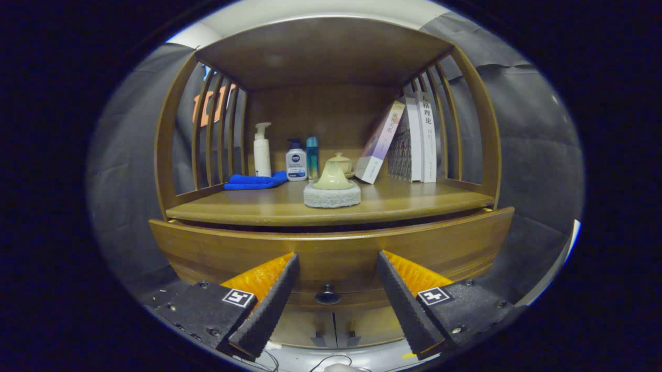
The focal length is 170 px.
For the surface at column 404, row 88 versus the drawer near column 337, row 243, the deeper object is the surface at column 404, row 88.
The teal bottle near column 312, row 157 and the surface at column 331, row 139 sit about 9.1 centimetres from each other.
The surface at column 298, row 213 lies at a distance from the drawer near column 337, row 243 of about 6.4 centimetres.
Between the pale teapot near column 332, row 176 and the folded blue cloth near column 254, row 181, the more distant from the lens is the folded blue cloth.
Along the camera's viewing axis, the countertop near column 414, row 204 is 19.4 centimetres out.
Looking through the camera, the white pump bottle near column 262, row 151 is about 42.4 centimetres away.
